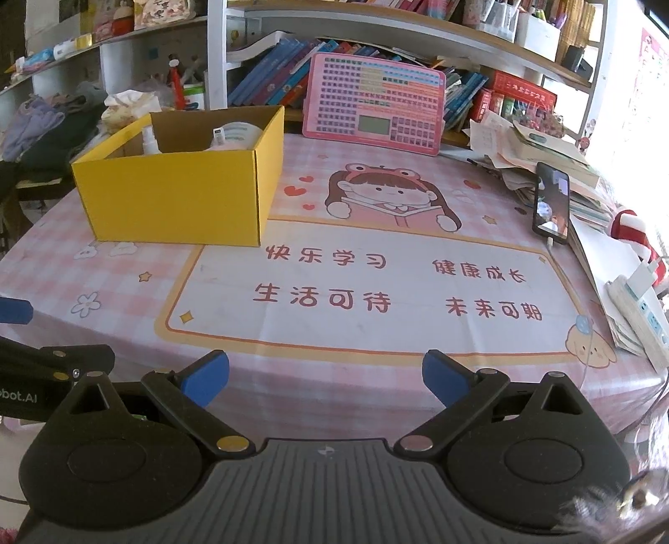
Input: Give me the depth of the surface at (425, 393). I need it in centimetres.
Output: 24.0
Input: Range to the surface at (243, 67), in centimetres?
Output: 66.5
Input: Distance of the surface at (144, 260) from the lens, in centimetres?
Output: 32.6
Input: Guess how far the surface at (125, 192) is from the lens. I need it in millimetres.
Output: 297
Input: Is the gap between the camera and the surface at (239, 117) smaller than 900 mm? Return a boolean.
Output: true
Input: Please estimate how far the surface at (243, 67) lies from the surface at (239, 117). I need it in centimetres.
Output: 38.8
